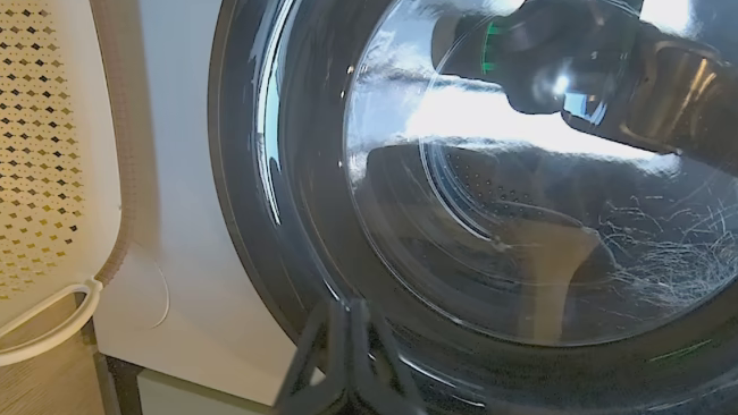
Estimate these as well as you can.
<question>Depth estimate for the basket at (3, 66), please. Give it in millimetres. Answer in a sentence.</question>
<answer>The basket at (3, 66) is at a depth of 449 mm.</answer>
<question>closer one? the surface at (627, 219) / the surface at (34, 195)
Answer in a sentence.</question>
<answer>Of the surface at (627, 219) and the surface at (34, 195), the lower depth value goes to the surface at (627, 219).</answer>
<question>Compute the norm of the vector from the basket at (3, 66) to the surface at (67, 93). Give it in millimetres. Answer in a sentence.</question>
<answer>As the crow flies, the basket at (3, 66) to the surface at (67, 93) is 58 mm.</answer>
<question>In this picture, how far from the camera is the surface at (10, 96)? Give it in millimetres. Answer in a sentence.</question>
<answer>Seen from the camera, the surface at (10, 96) lies at a depth of 458 mm.</answer>
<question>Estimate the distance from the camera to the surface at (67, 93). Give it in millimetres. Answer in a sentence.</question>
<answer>The depth of the surface at (67, 93) is 452 mm.</answer>
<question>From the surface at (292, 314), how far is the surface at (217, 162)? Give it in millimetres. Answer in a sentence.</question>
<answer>The distance of the surface at (292, 314) from the surface at (217, 162) is about 139 mm.</answer>
